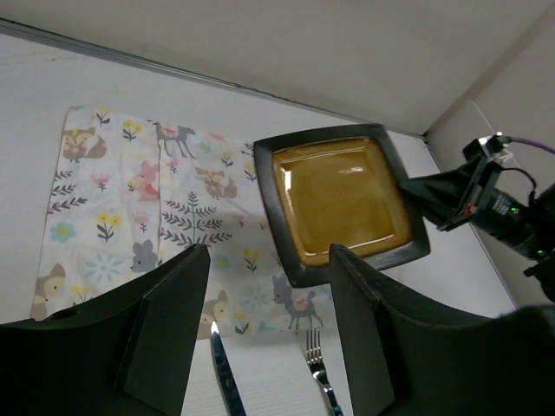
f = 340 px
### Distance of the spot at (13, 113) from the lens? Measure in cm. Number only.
44.6

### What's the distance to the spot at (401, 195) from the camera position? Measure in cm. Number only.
43.6

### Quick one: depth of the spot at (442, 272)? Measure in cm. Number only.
68.8

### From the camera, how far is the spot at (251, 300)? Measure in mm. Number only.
460

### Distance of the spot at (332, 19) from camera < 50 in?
yes

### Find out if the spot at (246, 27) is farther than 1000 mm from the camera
no

